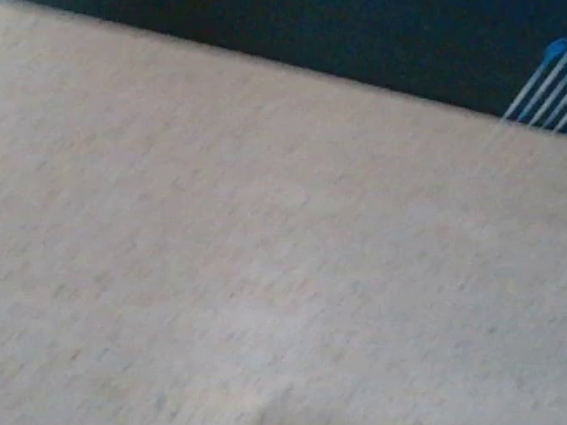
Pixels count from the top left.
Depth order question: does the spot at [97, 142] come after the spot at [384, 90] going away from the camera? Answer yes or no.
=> no
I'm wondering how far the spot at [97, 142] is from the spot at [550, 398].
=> 13.8 inches
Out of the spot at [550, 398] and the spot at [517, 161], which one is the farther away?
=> the spot at [517, 161]
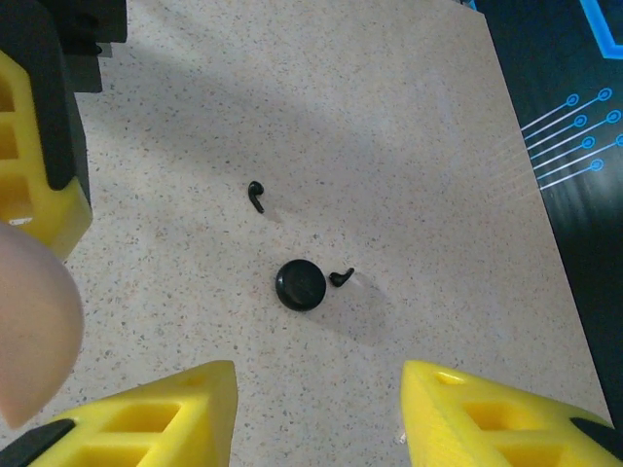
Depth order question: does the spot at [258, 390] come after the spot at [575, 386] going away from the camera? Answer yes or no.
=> no
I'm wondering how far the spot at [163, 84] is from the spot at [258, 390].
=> 11.9 inches
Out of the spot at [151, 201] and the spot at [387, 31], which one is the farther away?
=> the spot at [387, 31]
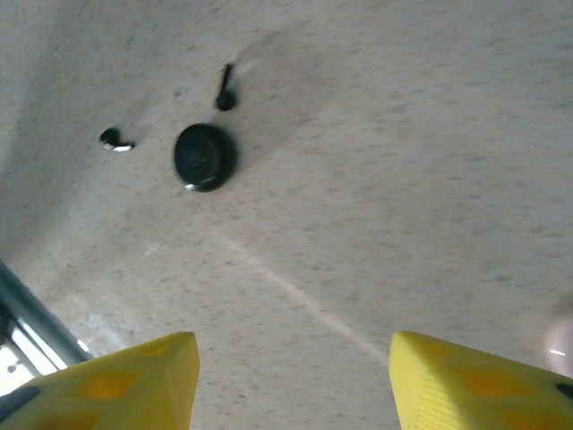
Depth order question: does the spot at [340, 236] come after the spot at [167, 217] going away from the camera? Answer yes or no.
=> no
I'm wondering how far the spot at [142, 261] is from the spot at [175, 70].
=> 6.4 inches
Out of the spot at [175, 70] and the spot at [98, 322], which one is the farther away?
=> the spot at [98, 322]
